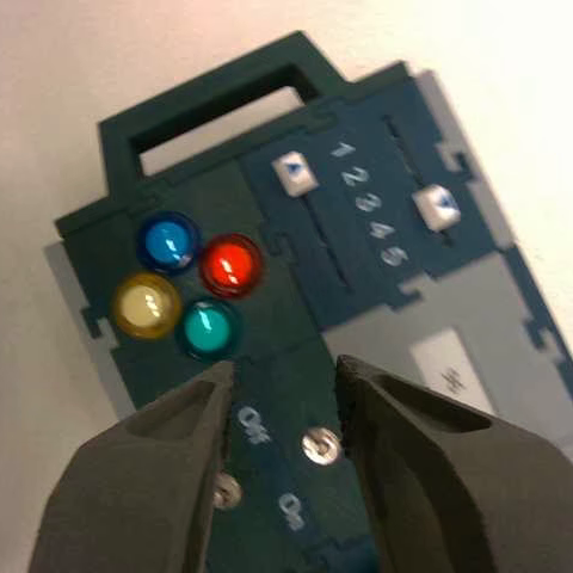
Find the true width of the blue button at (170, 241). Answer in meters. No need to be exact.
0.03
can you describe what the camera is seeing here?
a dark board with a carry handle is lying on a pale surface, seen from above at an angle. it has a cluster of four round coloured buttons, two white sliders next to the numbers 1 to 5, and some metal toggle switches with on/off labels. two dark gripper fingers reach in from the bottom of the view.
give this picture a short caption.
gripper above a board of buttons, sliders and switches
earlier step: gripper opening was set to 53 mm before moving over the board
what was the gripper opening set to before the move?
it was set to 53 mm.
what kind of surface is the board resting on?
a plain, pale off-white surface
